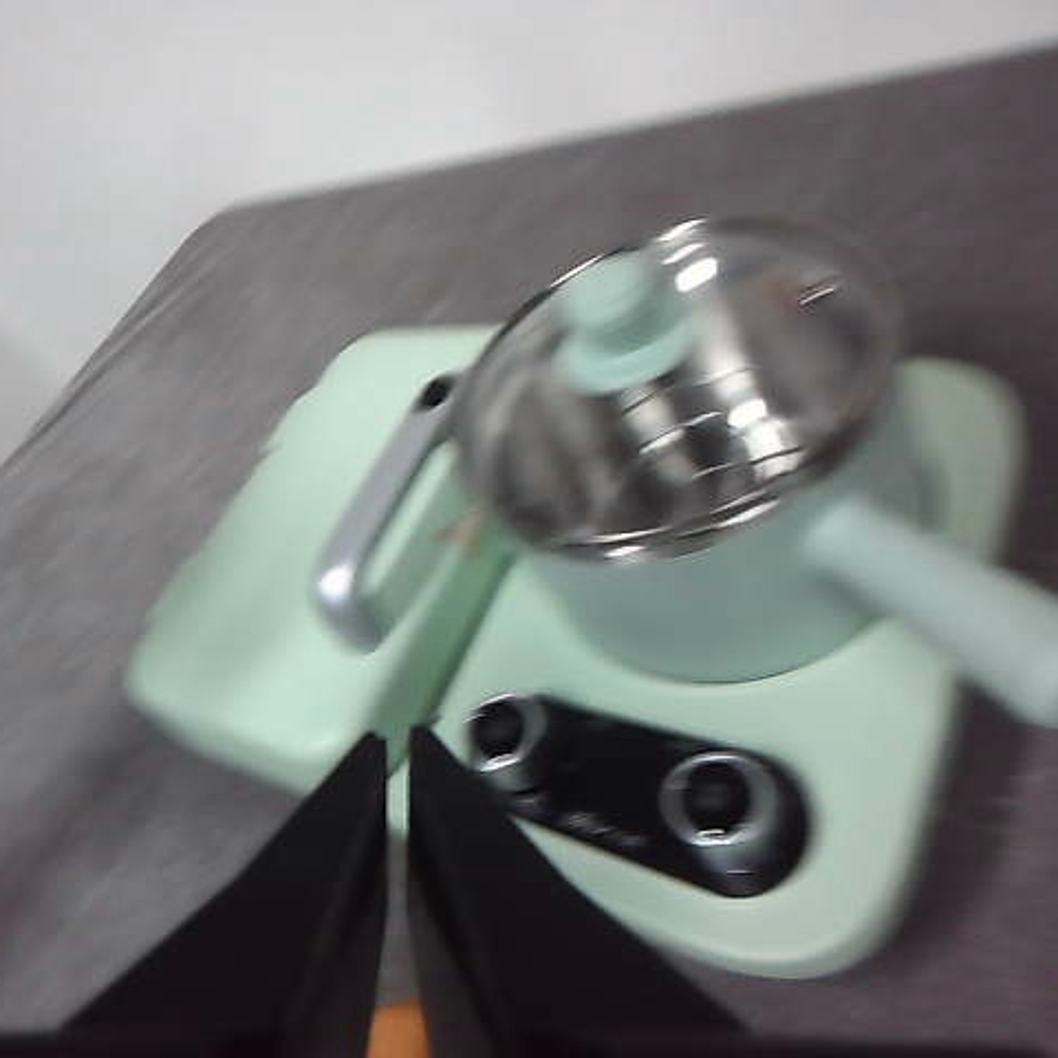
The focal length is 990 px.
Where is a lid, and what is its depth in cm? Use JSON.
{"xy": [695, 384], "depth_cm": 35.5}
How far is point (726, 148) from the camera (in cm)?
68.1
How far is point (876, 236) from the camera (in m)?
0.552
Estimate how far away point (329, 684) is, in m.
0.415
